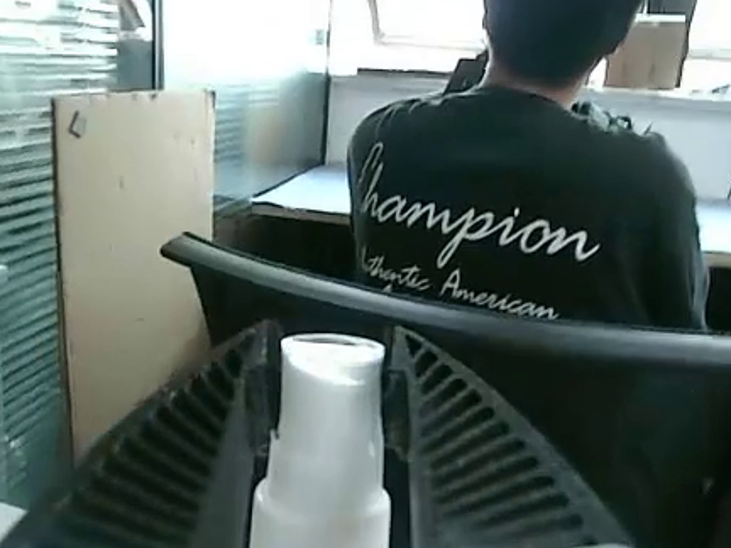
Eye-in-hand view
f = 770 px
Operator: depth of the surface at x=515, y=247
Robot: 82.1 centimetres
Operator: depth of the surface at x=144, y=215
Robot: 122.5 centimetres
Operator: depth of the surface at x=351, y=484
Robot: 13.9 centimetres
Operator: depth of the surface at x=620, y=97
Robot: 204.3 centimetres
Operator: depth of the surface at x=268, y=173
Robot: 192.2 centimetres
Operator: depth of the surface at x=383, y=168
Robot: 88.6 centimetres
